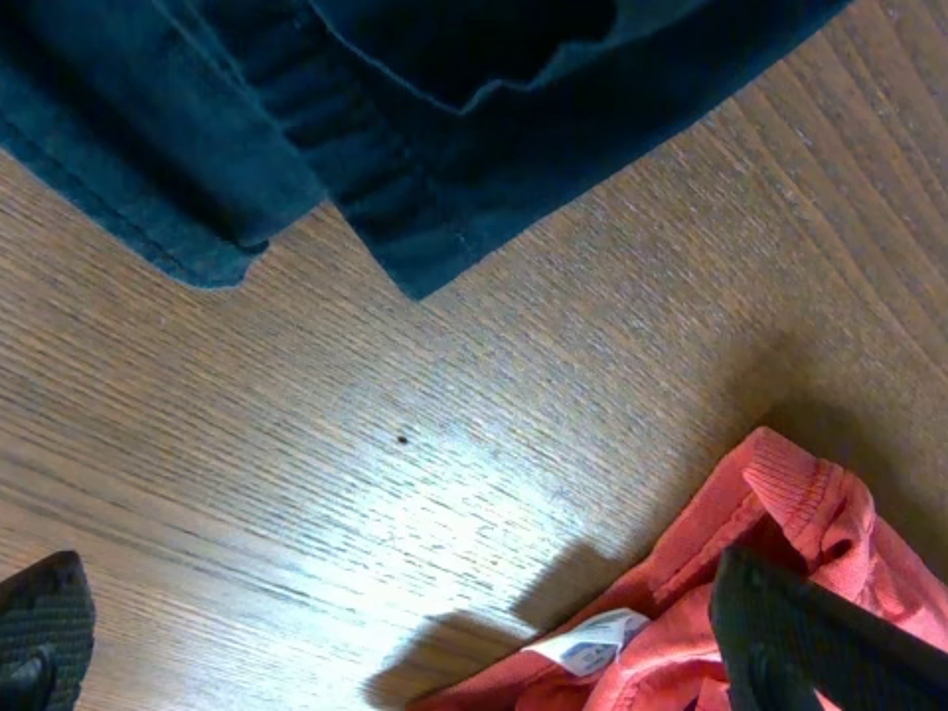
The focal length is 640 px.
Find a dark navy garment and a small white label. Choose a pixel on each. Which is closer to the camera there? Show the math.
Dark navy garment: at (204, 115), depth ≈ 9.0 cm
Small white label: at (583, 650), depth ≈ 20.4 cm
Comparison: 9.0 < 20.4
Answer: dark navy garment
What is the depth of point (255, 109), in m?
0.090
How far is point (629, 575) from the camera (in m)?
0.202
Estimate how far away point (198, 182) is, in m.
0.094
